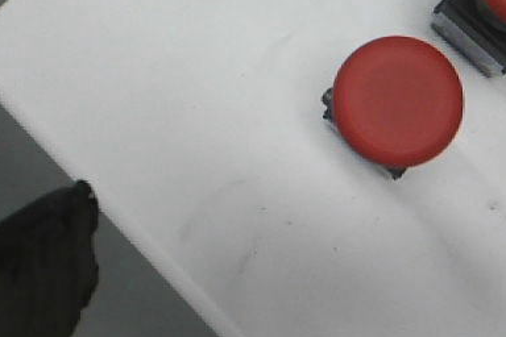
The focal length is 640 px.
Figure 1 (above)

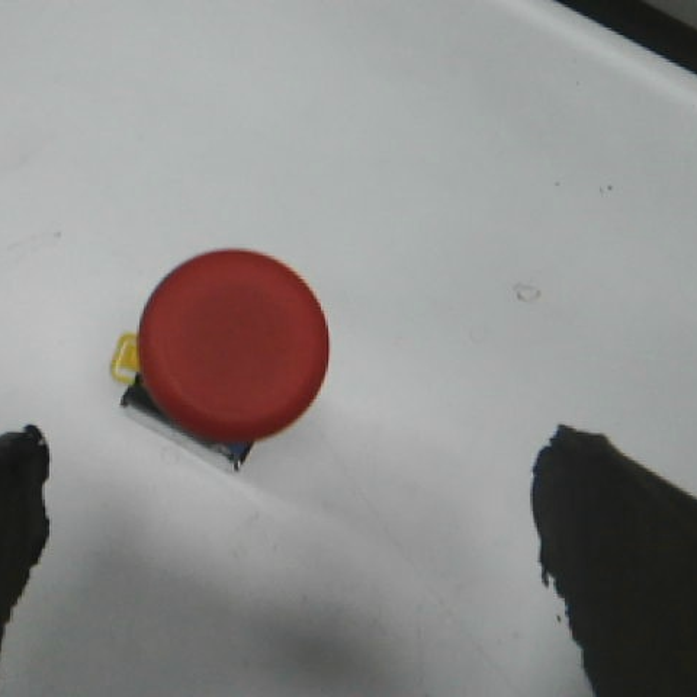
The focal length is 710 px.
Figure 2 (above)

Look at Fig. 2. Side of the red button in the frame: left.
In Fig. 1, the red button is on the right.
